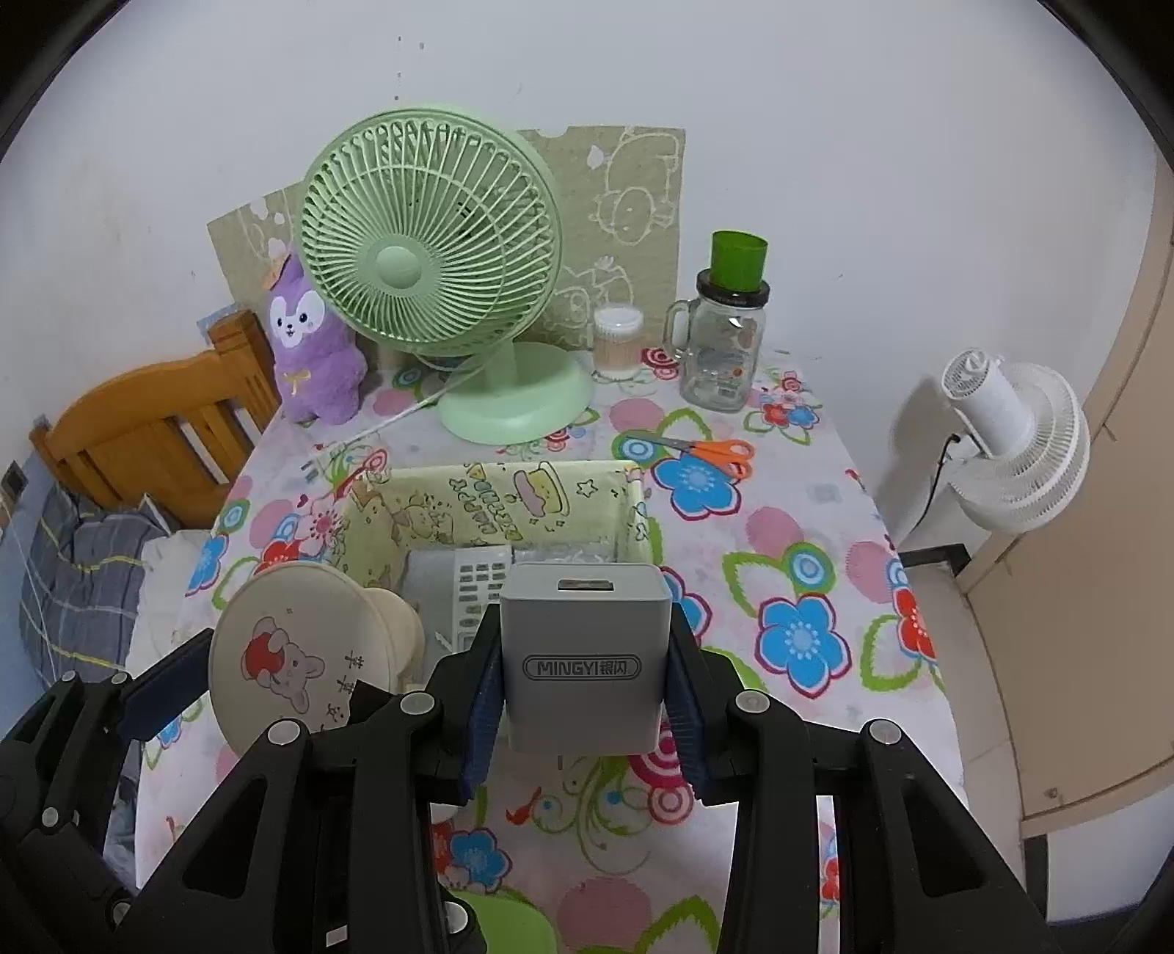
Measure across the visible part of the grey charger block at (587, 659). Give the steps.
Actual span ≈ 3.7 cm
Opposite edges: (503, 659), (667, 659)
Span in the image = 667 - 503 = 164 px
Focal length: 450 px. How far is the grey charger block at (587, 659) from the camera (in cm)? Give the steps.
Depth = focal length · actual span / span in the image = 450 · 3.7 / 164 = 10.2 cm
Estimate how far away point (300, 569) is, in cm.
12.3
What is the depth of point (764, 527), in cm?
36.7
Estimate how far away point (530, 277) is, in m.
0.288
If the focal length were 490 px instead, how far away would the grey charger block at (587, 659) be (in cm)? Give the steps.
Depth = focal length · actual span / span in the image = 490 · 3.7 / 164 = 11.1 cm
